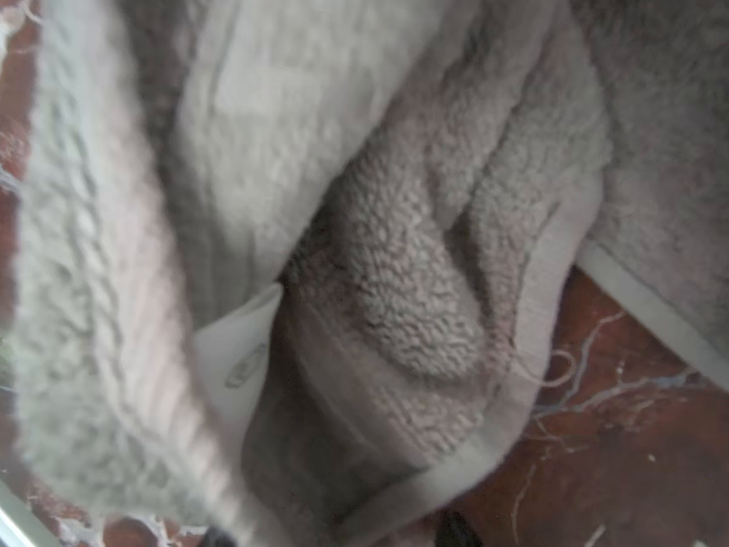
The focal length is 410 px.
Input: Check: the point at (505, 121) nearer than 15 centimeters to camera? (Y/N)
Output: Y
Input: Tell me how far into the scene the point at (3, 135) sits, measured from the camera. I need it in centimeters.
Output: 12 centimeters
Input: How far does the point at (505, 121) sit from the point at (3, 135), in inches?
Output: 6 inches
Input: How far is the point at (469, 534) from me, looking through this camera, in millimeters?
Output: 82 millimeters
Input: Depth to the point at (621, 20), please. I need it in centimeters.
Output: 9 centimeters
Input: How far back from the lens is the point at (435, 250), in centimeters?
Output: 8 centimeters
